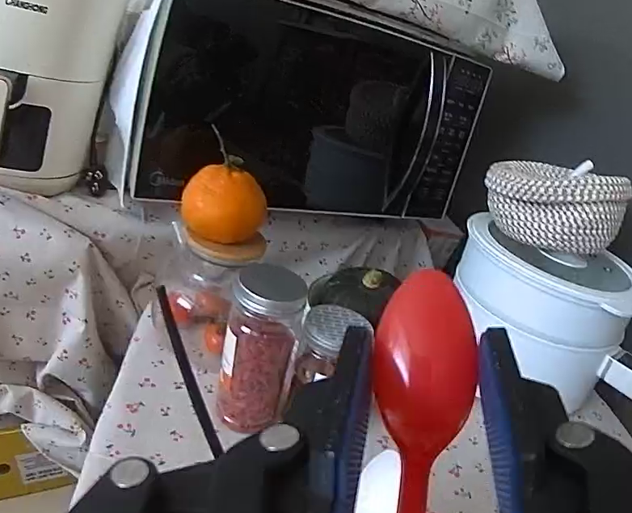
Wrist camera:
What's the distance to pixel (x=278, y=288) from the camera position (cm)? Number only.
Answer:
38.7
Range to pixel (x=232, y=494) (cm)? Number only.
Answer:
7.1
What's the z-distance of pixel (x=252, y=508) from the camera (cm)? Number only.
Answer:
6.7
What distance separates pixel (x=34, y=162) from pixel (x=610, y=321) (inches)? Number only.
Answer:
25.9
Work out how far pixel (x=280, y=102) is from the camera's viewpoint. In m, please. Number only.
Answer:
0.541
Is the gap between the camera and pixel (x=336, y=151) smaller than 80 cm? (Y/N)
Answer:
Y
